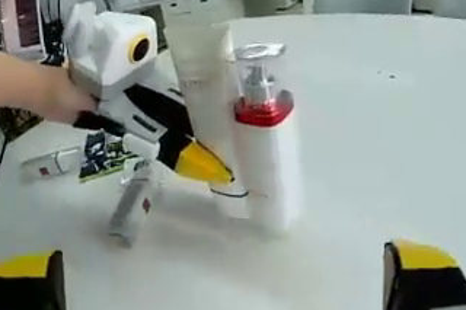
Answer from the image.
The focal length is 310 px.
Q: If you ran np.fliplr on the photo, which side would the monitor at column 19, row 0 appear on, left or right?
A: right
Q: Would the monitor have a smaller row number than the small bottle at column 265, row 115 in an image array where row 0 is the top?
A: yes
Q: If the small bottle at column 265, row 115 tows the monitor behind it, which way is the pair heading in the image, left or right?
A: right
Q: If depth keying removed only the more distant of the monitor and the small bottle at column 265, row 115, would the small bottle at column 265, row 115 disappear from the picture?
A: no
Q: In a depth map from this camera where larger values mean farther, would the monitor have a larger value than the small bottle at column 265, row 115?
A: yes
